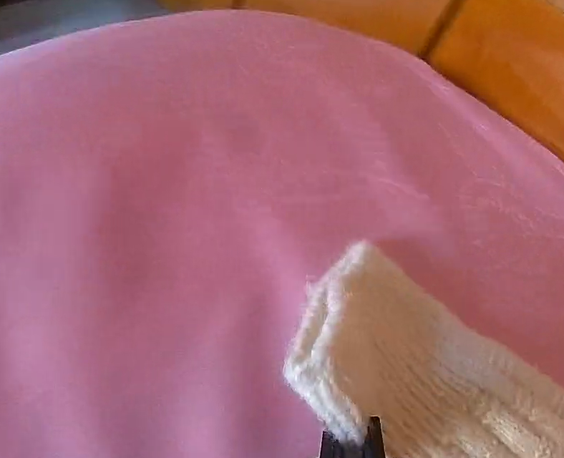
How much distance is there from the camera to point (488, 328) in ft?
0.527

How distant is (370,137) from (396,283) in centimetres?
9.6

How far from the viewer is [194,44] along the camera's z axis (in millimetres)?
237

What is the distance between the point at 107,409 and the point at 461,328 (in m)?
0.126

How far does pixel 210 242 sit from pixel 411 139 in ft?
0.458

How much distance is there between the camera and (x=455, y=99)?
0.303 m

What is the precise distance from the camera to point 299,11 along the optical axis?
0.494 m

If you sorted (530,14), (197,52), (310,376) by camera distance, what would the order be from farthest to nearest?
(530,14), (197,52), (310,376)

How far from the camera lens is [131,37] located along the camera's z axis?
8.94 inches

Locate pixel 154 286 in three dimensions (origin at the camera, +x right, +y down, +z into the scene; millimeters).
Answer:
(-40, 17, 133)

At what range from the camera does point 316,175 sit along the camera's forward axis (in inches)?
7.44

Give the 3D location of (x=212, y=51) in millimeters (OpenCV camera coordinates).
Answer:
(-42, -103, 237)

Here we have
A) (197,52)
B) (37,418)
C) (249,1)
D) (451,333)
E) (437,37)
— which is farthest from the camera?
(249,1)

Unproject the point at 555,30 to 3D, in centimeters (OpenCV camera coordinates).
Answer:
(22.0, -18.7, 29.8)

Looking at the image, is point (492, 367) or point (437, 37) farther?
point (437, 37)

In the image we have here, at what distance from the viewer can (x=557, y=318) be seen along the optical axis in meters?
0.178

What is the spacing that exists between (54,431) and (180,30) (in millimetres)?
229

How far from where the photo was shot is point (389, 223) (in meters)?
0.183

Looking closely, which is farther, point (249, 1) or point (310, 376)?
point (249, 1)

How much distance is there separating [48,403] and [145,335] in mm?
35

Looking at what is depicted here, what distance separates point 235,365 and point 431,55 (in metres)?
0.380

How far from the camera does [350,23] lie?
449 millimetres

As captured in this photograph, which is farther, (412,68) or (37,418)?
(412,68)
